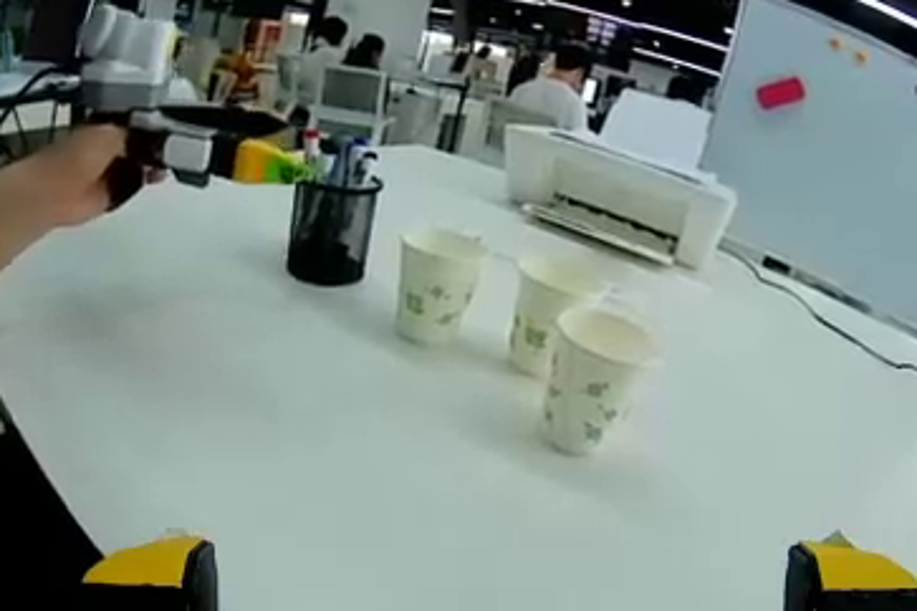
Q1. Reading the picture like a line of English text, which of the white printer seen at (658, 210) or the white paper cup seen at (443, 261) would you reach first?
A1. the white paper cup

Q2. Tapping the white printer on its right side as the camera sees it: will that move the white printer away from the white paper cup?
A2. no

